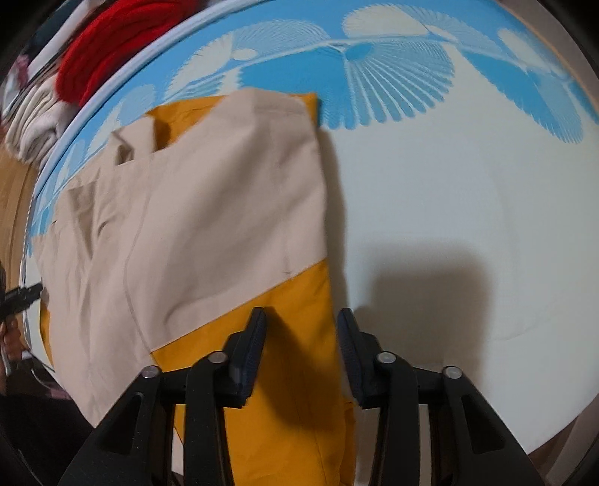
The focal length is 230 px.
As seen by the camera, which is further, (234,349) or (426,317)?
(426,317)

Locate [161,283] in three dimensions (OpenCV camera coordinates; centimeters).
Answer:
(-9.3, 2.0, 13.4)

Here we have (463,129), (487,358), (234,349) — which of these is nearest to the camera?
(234,349)

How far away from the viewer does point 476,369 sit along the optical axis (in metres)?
0.124

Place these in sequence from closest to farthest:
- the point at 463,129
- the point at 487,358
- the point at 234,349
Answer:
the point at 234,349, the point at 487,358, the point at 463,129

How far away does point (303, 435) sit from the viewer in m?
0.122

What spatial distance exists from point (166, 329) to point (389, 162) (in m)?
0.210

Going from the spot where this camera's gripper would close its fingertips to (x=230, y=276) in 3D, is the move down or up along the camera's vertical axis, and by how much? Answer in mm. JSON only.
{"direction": "up", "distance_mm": 22}

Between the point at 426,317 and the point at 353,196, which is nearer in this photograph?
the point at 426,317

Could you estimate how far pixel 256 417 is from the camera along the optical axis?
129 mm

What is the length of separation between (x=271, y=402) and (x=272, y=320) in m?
0.058

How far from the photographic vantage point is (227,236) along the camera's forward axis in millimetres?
138

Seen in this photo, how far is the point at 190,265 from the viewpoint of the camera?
0.447ft

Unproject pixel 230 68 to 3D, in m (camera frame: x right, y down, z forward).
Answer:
(-0.092, -0.242, 0.220)

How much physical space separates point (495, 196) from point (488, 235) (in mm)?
36

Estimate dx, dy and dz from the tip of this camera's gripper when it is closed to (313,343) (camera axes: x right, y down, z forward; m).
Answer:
(0.006, 0.017, 0.000)

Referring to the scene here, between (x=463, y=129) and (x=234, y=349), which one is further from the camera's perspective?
(x=463, y=129)

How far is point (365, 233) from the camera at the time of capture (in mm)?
158

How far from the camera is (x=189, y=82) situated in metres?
0.236

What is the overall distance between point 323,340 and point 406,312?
62mm

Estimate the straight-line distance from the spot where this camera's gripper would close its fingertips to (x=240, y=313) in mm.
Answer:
40

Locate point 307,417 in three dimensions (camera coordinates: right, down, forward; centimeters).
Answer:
(0.4, 10.7, 12.4)

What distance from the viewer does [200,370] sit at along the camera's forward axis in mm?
69

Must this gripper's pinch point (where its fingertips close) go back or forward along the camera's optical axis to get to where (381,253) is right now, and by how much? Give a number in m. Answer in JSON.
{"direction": "forward", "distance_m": 0.025}

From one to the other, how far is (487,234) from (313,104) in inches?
7.18

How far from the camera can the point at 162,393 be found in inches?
2.41

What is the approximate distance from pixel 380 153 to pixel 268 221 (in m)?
0.104
